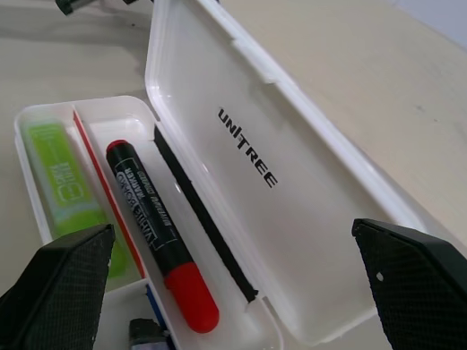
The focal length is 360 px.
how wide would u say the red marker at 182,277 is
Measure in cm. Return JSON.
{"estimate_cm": 1.7}
